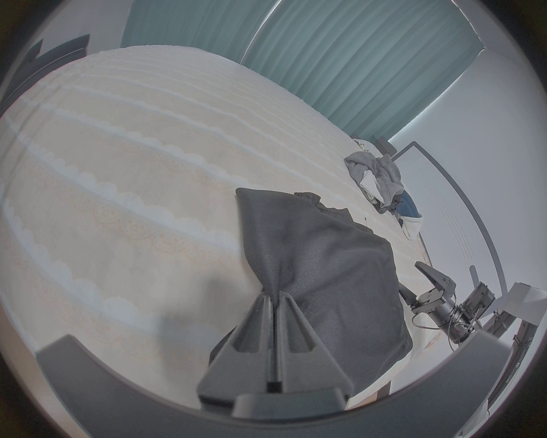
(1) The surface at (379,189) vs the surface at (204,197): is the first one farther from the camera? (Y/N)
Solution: Y
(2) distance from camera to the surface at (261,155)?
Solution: 0.217 m
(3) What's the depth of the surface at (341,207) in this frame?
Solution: 0.274 m
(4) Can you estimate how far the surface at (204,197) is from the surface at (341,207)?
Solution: 0.246 m
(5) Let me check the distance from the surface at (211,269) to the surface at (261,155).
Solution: 0.180 m
